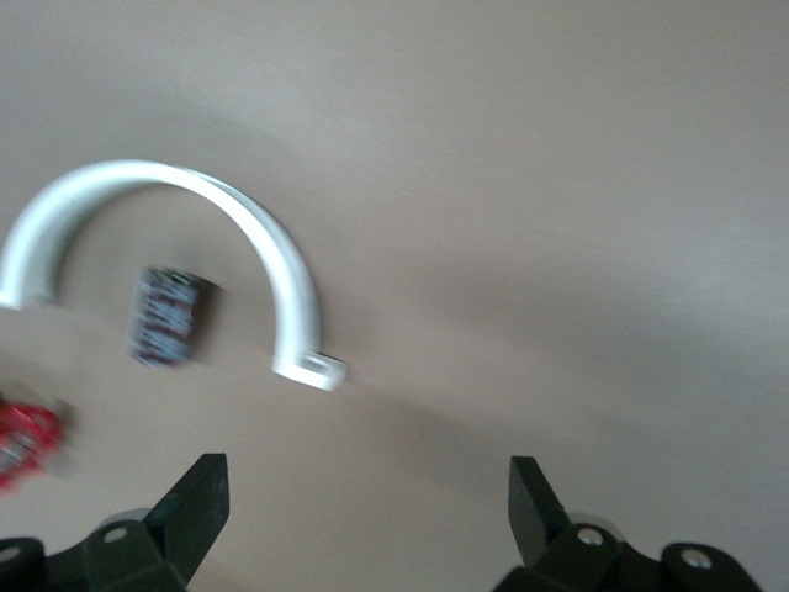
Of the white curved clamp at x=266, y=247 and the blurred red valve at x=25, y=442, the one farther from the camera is the blurred red valve.
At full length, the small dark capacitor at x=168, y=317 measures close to 0.052 meters.
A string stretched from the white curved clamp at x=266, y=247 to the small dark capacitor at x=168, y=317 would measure 0.065 meters.
